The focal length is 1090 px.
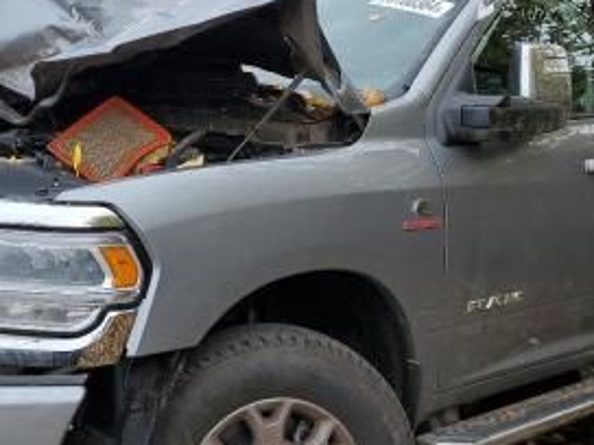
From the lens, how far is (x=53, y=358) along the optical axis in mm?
2664

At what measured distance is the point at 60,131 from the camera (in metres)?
3.24

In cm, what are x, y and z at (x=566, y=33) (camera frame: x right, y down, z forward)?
(103, -72, 415)

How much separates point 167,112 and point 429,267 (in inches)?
37.9

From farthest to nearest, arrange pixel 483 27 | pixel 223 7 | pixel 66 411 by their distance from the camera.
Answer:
pixel 483 27, pixel 223 7, pixel 66 411

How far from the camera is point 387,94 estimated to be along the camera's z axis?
11.6ft

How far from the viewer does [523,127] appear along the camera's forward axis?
3432mm

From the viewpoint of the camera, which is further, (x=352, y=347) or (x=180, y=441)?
(x=352, y=347)

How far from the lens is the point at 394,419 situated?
10.3ft

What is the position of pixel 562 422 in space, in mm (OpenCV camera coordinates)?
(917, 690, 3705)

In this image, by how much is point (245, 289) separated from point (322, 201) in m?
0.36

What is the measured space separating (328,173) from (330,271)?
29cm

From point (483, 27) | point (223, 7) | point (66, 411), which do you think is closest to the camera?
point (66, 411)

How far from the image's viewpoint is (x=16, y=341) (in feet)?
8.87

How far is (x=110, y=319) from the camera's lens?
2.68 metres

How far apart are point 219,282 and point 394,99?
98 cm

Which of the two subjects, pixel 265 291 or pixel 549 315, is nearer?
pixel 265 291

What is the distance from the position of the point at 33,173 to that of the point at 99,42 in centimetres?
43

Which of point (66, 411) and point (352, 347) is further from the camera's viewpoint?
point (352, 347)

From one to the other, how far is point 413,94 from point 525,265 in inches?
28.5

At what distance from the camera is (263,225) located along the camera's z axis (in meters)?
2.96

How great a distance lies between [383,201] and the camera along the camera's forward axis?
3.26 metres

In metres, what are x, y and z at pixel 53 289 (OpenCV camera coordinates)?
(-0.60, 0.17, 2.69)
